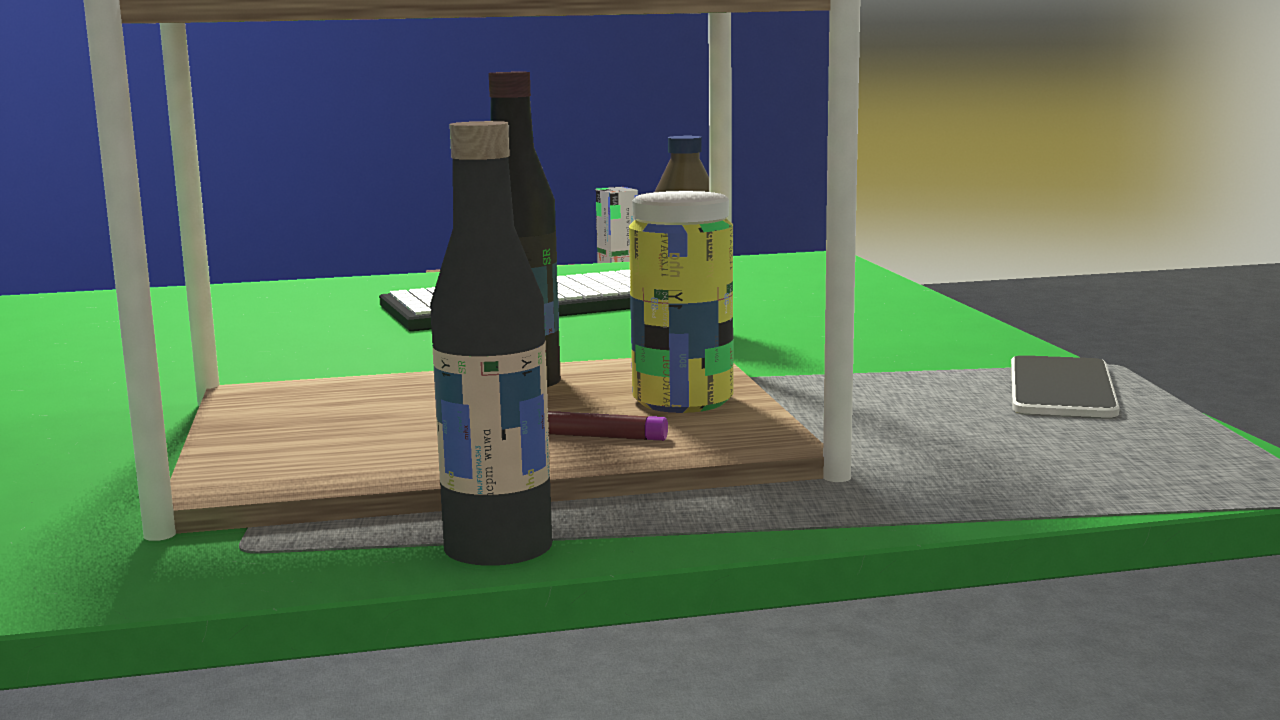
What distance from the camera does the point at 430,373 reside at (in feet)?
3.56

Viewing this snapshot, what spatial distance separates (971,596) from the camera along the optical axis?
2.73m

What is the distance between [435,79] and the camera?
405.4cm

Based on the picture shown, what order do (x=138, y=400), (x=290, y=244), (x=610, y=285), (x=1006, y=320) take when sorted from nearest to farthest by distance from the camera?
1. (x=138, y=400)
2. (x=610, y=285)
3. (x=290, y=244)
4. (x=1006, y=320)

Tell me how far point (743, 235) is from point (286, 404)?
14.770 ft

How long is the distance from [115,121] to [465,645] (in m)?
1.95

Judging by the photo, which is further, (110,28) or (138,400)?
(138,400)

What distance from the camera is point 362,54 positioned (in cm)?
383.0

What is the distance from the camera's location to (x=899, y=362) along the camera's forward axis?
1.15 metres

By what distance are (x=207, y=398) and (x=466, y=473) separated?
37.6 centimetres

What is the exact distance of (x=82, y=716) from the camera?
7.627 feet

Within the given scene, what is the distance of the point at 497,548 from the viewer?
28.94 inches

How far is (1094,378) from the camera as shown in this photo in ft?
3.46

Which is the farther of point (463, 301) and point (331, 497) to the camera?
point (331, 497)

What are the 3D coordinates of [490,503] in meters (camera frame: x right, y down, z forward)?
(-0.079, 0.076, 0.729)

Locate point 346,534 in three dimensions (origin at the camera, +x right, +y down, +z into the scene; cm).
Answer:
(-16.7, 9.9, 78.6)

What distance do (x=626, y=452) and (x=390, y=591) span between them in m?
0.21
